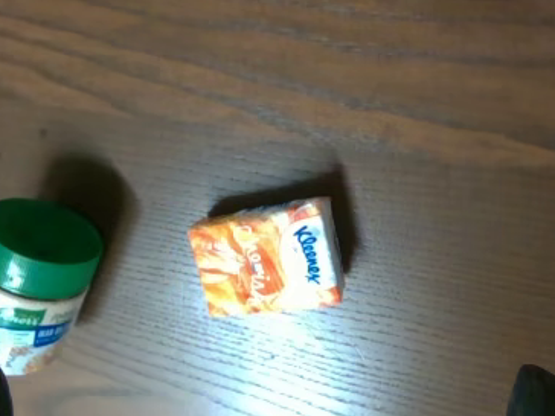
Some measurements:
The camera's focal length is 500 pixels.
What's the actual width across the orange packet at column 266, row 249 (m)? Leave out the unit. 0.051
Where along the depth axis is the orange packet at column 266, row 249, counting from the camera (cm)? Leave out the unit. 24.5
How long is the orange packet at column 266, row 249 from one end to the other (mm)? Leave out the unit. 73
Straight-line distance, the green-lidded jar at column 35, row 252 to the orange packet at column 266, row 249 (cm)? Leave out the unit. 12.0
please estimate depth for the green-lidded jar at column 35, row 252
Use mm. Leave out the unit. 256
